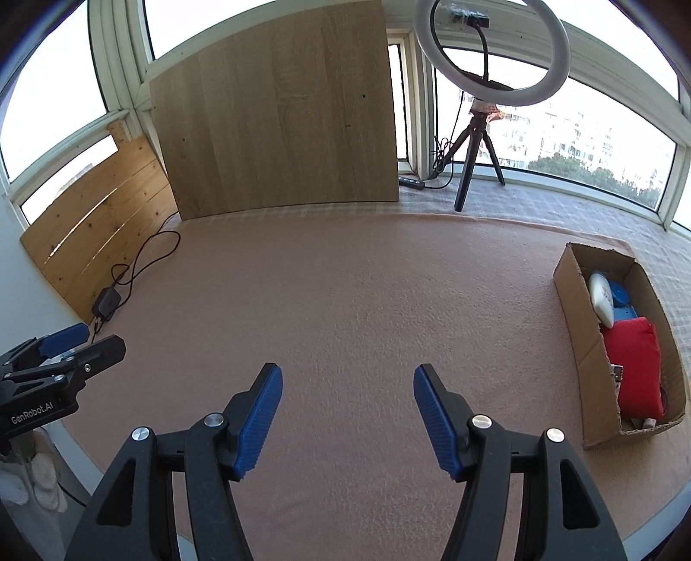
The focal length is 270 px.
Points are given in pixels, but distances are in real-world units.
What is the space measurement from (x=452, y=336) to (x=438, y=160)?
1.273 feet

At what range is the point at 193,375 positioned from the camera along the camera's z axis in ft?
0.946

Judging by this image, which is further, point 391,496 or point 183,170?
point 183,170

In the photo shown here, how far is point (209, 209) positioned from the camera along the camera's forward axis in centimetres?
54.5

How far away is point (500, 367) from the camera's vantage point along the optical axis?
9.42 inches

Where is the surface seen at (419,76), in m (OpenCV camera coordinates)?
(0.137, -0.408, 0.361)

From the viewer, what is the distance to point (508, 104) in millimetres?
283

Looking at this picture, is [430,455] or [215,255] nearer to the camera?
[430,455]

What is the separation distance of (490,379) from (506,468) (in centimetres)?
21.6

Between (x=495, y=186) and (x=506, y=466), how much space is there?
0.598 meters

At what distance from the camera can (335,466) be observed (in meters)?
0.206

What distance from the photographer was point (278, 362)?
0.288 meters

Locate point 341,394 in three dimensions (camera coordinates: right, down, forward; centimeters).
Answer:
(-0.5, 10.0, 25.4)

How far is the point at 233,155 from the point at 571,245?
0.600 meters

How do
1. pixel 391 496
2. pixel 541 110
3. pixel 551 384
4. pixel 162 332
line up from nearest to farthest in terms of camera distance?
pixel 391 496
pixel 551 384
pixel 162 332
pixel 541 110

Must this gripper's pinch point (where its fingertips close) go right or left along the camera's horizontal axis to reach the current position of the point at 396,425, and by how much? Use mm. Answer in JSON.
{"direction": "right", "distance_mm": 45}

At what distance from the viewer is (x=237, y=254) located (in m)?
0.433

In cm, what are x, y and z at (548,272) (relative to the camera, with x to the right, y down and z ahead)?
(29.3, -3.1, 30.6)

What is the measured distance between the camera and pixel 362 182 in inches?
18.07

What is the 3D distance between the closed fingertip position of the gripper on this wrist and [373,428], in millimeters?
134

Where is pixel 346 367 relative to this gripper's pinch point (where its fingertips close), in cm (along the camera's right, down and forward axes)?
(-0.2, 4.0, 14.4)

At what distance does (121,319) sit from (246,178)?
1.261 feet

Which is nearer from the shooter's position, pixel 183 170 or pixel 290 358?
pixel 290 358

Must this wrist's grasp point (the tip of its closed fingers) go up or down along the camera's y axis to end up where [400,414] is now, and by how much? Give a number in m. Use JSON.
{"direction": "down", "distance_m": 0.077}

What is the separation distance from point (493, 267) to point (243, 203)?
1.629ft

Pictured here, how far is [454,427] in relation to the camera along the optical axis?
7.1cm

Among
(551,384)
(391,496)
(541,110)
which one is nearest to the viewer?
(391,496)
